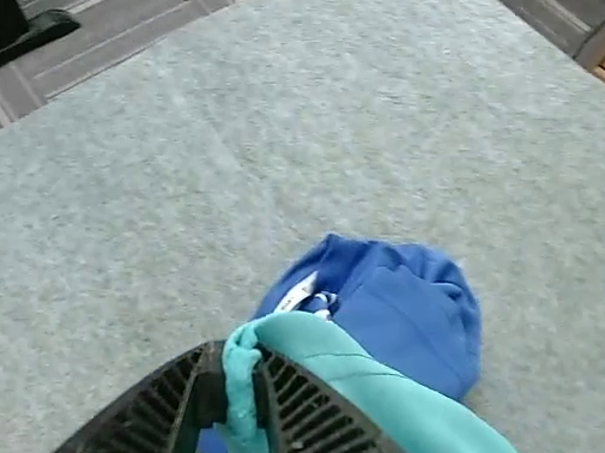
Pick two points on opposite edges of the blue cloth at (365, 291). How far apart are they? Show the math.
Physical span: about 12.8 cm
Endpoints: (295, 263), (479, 338)
Apparent span = sqrt((479 - 295)^2 + (338 - 263)^2) = 199 px
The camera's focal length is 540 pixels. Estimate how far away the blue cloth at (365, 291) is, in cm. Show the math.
Distance = focal length * physical span / apparent span = 540 * 12.8 / 199 = 34.7 cm
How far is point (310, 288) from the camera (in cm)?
34.8
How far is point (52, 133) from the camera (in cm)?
43.8
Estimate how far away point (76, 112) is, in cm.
44.6
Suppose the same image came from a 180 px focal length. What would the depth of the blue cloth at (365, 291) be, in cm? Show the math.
Distance = focal length * physical span / apparent span = 180 * 12.8 / 199 = 11.6 cm
